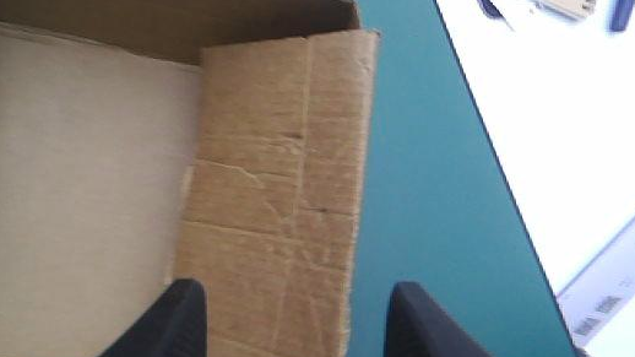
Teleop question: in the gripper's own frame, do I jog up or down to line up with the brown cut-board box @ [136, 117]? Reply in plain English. To aim directly at the brown cut-board box @ [136, 117], the end effector must shift, in its own frame, down.
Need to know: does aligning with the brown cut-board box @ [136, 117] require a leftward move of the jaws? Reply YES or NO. YES
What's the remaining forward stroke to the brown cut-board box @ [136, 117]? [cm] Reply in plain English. Along where the gripper points, the separation between its tips and the brown cut-board box @ [136, 117] is 22.1 cm.
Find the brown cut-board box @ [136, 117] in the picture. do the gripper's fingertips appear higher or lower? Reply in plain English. The gripper's fingertips are lower in the picture.
